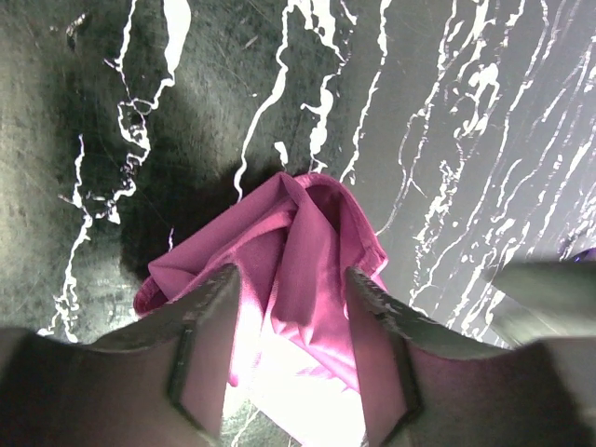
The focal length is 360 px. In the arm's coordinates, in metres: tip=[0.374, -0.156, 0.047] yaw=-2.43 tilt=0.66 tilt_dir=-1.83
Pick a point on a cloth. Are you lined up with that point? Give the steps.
Cloth: at (292, 237)
Spot straight below the gripper: (294, 273)
Offset right in the image: about 0.001 m
Offset up in the image: about 0.016 m
Image right, in the arm's axes = (cos(yaw), sin(yaw)) = (cos(-2.43), sin(-2.43)) = (-0.757, -0.653)
Image up, in the arm's axes = (-sin(yaw), cos(yaw)) = (0.653, -0.757)
Move = offset right * image right + offset up * image up = 0.001 * (-0.757, -0.653) + 0.016 * (0.653, -0.757) = (0.010, -0.013) m
Goal = tip + move = (0.374, -0.156) + (0.010, -0.013) = (0.384, -0.169) m
Distance to move = sqrt(0.010^2 + (-0.013)^2) = 0.016 m
Lined up (within 0.02 m)? 0.016 < 0.02, so yes
